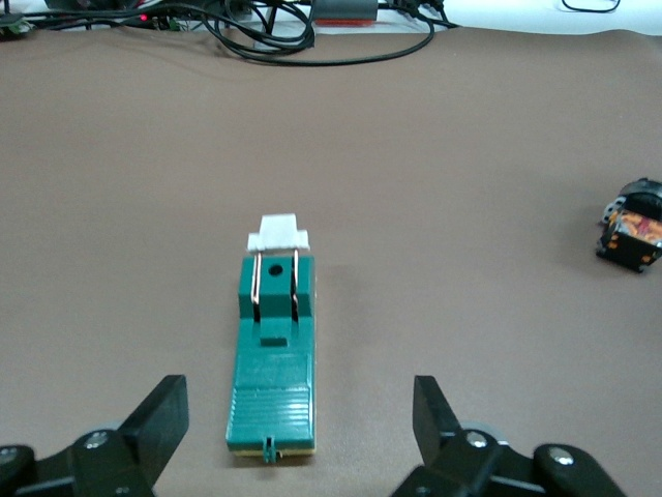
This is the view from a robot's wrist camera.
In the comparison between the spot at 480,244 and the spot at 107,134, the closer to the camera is the spot at 480,244.
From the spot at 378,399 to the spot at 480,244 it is 6in.
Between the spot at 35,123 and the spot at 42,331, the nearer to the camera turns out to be the spot at 42,331.
